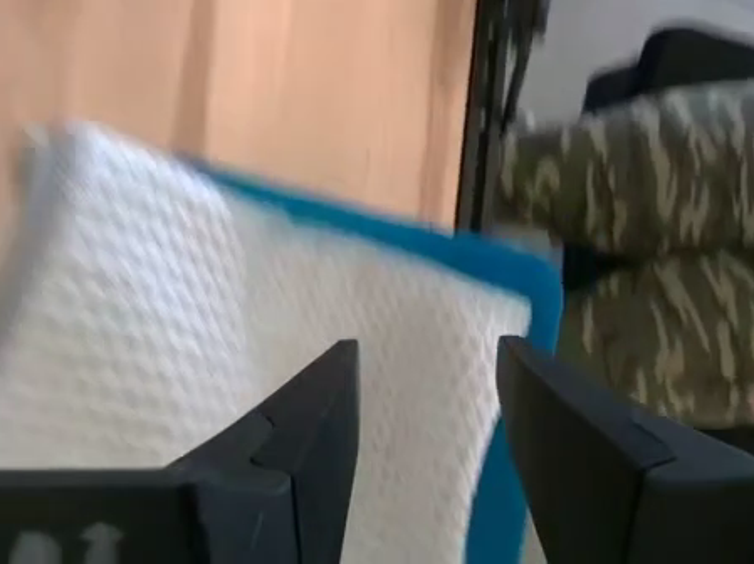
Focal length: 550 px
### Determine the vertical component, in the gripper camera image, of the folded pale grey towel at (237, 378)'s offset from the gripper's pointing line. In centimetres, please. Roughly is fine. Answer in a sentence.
Aligning the fingers with the folded pale grey towel, as seen in the wrist camera, takes a vertical move of 4 cm down.

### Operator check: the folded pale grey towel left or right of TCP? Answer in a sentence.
Measured against the claw, the folded pale grey towel lies left.

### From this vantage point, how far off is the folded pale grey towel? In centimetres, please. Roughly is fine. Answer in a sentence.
The folded pale grey towel sits 18 cm from the camera.

